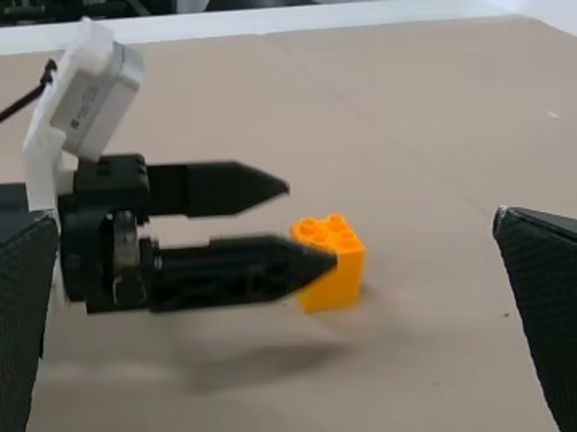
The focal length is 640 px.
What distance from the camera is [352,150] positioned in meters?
0.493

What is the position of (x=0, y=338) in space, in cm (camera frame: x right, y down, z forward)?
(-3.4, 1.5, 7.4)

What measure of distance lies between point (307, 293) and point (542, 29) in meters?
0.632

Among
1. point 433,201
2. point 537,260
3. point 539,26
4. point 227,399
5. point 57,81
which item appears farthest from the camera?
point 539,26

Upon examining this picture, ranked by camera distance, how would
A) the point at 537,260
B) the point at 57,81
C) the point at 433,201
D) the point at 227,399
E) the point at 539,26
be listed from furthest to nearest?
the point at 539,26 → the point at 433,201 → the point at 227,399 → the point at 57,81 → the point at 537,260

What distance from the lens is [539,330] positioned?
9.6 cm

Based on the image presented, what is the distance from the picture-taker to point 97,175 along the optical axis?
23.8 cm

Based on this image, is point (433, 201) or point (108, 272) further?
point (433, 201)

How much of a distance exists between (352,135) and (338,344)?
0.237 metres

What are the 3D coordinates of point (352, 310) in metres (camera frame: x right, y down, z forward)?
(0.032, 0.048, 0.338)

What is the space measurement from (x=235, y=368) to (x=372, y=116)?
31.3 centimetres

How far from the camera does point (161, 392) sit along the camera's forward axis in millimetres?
280

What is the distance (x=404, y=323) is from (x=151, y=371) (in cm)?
12.8

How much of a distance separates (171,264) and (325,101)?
14.11 inches

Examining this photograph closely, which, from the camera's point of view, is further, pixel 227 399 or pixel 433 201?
pixel 433 201

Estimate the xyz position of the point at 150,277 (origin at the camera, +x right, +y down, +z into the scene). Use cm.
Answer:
(-5.1, 2.3, 23.6)

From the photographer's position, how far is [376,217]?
411 mm

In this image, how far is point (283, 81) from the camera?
1.999ft

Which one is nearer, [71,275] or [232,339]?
[71,275]

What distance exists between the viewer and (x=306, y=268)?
0.261 m

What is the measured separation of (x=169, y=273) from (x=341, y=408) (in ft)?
0.330

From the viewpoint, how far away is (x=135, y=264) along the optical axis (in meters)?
0.231

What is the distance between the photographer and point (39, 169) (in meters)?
0.223
